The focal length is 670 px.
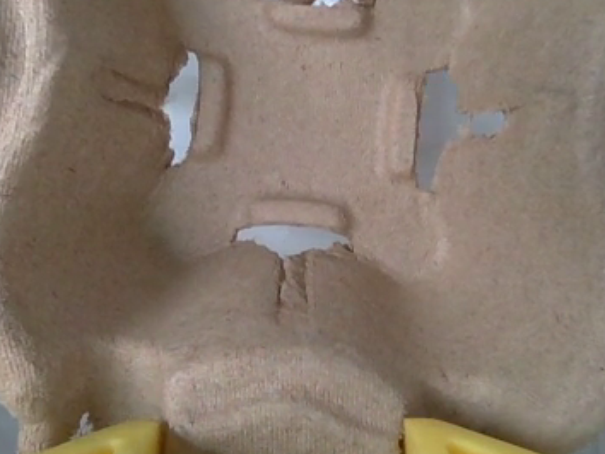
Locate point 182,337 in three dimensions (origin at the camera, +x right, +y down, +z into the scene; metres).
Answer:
(-0.017, 0.016, 0.096)

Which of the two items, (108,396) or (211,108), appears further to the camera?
(211,108)

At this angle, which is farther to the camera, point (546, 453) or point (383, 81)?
point (383, 81)

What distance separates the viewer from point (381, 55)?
124mm

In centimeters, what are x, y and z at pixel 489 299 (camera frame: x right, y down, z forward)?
(2.9, 1.1, 10.5)

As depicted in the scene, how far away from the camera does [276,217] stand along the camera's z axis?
0.408 ft

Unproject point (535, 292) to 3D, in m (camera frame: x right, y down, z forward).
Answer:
(0.034, 0.009, 0.098)

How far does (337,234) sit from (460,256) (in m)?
0.02

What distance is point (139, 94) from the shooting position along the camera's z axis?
0.358 ft

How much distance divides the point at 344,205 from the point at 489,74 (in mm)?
35

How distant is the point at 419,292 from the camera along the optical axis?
4.52 inches

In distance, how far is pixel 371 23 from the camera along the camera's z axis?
12.3 cm

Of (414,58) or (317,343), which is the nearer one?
(317,343)

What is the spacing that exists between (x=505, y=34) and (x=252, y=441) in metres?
0.07

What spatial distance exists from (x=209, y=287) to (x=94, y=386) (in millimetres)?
24

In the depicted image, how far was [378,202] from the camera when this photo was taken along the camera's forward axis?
125 mm

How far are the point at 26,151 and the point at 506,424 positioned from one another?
0.242ft

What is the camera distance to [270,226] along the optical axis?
0.13 metres

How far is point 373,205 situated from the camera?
12.5cm

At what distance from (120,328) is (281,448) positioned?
0.03 metres

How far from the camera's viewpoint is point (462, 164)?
11.6 cm
